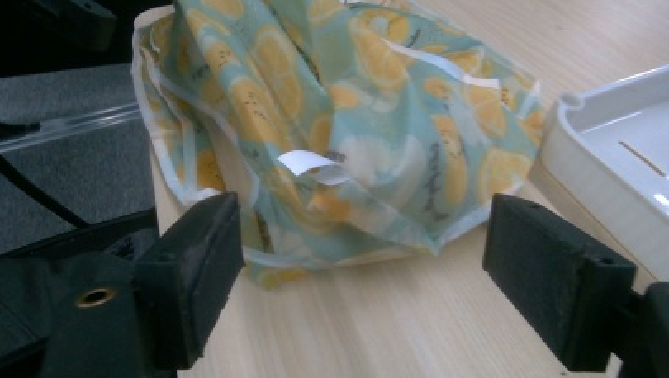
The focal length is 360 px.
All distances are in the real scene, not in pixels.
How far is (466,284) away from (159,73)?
0.27m

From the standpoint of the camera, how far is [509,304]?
188 mm

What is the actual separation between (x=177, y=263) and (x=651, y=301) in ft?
0.27

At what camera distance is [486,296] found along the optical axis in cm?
19.1

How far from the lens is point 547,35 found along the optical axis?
0.34m

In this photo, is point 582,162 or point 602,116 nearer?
point 582,162

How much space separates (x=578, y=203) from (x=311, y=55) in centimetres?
18.9

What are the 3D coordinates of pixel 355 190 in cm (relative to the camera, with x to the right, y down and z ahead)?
(1.0, 0.1, 16.5)

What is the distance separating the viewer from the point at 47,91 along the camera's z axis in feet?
4.12

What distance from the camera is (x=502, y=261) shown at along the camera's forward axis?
0.09 metres

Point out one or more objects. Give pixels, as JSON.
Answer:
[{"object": "tray", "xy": [616, 157]}, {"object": "bag", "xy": [352, 116]}]

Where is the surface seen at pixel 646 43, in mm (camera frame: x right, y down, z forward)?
(289, -135, 335)

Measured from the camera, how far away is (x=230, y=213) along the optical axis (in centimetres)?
8.8

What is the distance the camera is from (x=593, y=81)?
0.990 feet

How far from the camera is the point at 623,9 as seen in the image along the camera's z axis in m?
0.37

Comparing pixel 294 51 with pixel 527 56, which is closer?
pixel 294 51

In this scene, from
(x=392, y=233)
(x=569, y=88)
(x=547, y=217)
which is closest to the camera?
(x=547, y=217)

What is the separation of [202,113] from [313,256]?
5.55 inches
